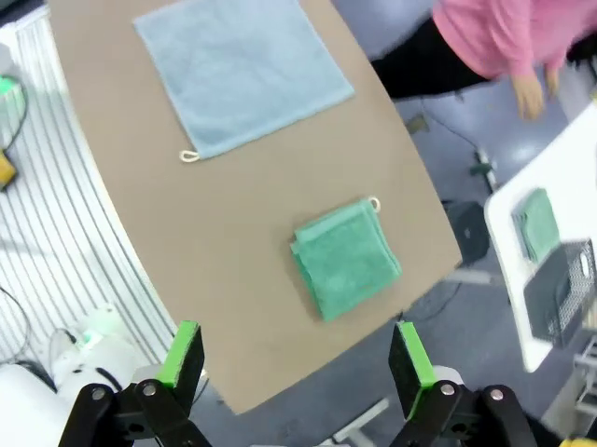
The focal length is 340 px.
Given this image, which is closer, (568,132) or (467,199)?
(568,132)

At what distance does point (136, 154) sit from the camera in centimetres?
52.8

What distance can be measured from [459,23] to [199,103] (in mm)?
663

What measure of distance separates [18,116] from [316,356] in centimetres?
85.9

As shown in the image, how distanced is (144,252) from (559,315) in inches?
39.19

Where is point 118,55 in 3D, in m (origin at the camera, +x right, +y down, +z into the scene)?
(-0.348, -0.334, 0.517)

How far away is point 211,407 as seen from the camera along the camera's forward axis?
1394 mm

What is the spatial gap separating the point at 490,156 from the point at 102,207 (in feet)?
7.153

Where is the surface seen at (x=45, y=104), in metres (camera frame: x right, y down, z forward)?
(-0.590, -0.290, 0.582)

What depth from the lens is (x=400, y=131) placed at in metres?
0.689

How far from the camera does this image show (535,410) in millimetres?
2132

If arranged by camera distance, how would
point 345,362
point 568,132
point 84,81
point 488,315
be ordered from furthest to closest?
point 488,315
point 345,362
point 568,132
point 84,81

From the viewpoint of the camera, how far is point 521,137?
6.891 feet

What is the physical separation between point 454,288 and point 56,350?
1895mm

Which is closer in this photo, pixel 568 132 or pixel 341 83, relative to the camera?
pixel 341 83

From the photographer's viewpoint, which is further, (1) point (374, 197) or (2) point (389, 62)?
(2) point (389, 62)

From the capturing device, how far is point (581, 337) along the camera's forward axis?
2.379 meters

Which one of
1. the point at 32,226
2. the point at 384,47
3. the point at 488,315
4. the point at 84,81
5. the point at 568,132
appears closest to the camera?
the point at 84,81

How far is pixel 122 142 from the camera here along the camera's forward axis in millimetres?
520

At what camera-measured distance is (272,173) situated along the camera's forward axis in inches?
23.58

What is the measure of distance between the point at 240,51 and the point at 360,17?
1.527 meters

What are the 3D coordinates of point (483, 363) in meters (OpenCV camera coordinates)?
(1.215, 0.887, 1.889)

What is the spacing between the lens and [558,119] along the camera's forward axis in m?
2.329
